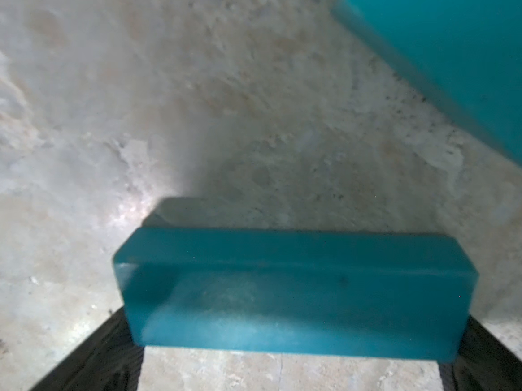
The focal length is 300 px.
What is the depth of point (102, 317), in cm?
10.2
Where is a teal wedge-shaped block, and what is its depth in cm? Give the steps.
Position in the image: (245, 278)
Edge pixels: (118, 281), (470, 300)
Span in the image = sqrt((470 - 118)^2 + (300 - 281)^2) = 353 px
Actual span ≈ 8.9 cm
Distance from the camera = focal length * actual span / span in the image = 300 * 8.9 / 353 = 7.6 cm
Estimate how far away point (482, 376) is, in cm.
7.4
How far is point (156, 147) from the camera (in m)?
0.081
